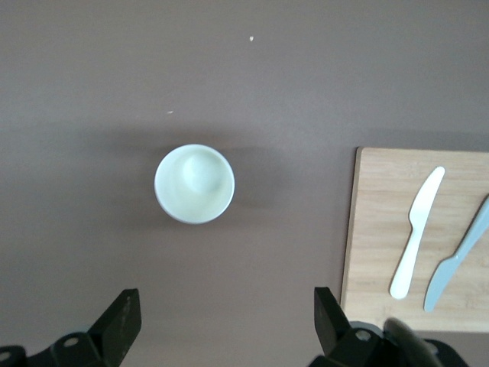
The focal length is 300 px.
* **lateral correction for the bamboo board located at (390,229):** Right
* **fingertips to the bamboo board located at (390,229) along approach axis:** 19.7 centimetres
